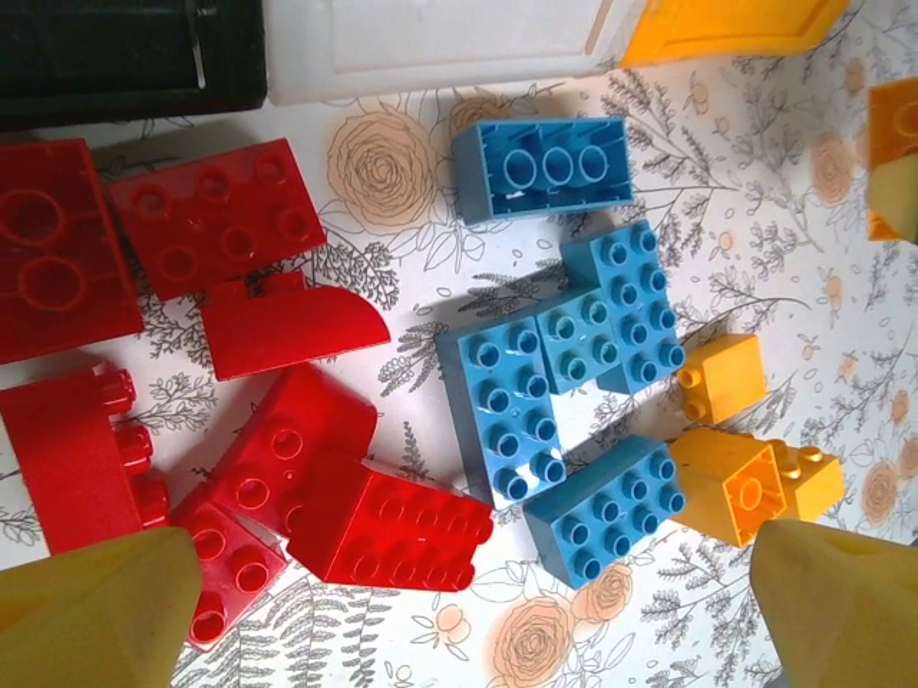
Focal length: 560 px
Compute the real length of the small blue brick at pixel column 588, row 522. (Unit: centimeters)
7 cm
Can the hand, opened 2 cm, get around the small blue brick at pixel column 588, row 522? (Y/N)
N
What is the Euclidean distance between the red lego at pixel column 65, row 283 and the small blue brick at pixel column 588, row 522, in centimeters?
18 cm
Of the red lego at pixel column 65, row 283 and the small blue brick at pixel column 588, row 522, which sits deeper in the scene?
the small blue brick
